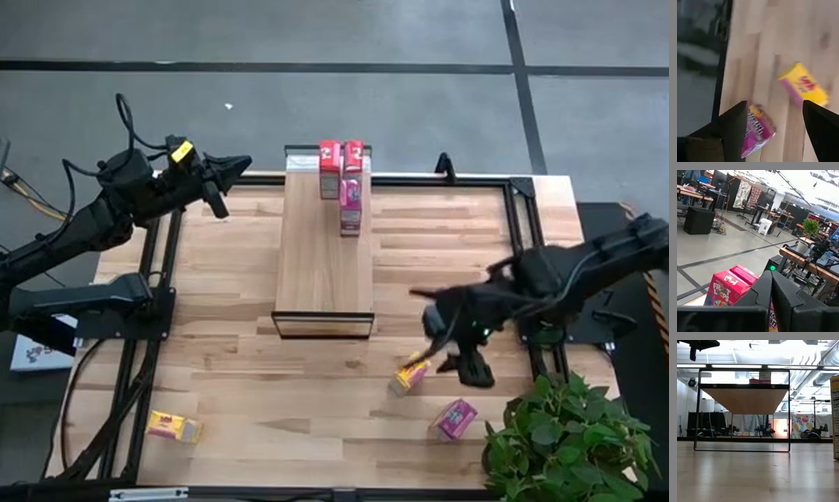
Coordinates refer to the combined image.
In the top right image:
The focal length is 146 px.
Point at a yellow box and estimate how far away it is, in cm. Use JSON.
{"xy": [804, 85], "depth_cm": 20.8}
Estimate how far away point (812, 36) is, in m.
0.337
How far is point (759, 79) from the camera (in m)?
0.369
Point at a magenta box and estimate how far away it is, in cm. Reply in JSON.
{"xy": [758, 128], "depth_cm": 26.2}
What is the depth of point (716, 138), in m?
0.056
